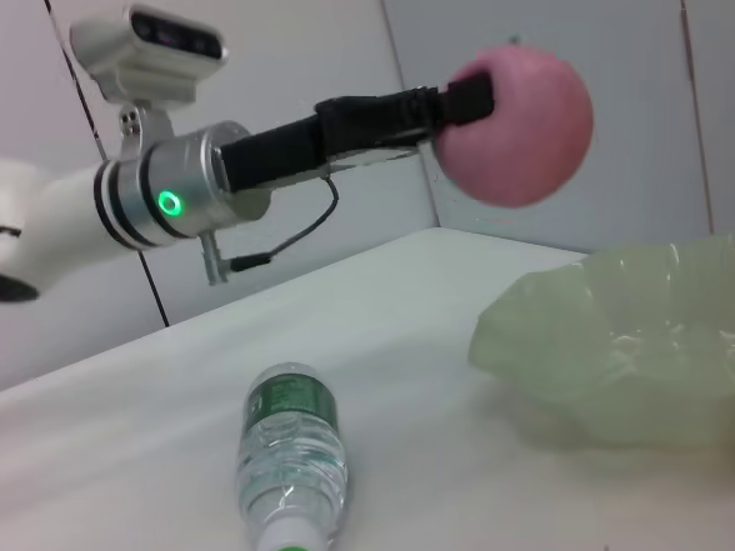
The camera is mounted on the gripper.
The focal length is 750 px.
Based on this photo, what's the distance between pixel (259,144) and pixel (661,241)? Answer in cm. 38.6 centimetres
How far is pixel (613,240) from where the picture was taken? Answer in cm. 68.0 centimetres
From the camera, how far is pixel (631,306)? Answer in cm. 52.0 centimetres
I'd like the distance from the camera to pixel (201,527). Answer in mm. 440 millimetres
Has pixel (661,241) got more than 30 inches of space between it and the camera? No
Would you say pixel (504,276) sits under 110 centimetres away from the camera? Yes
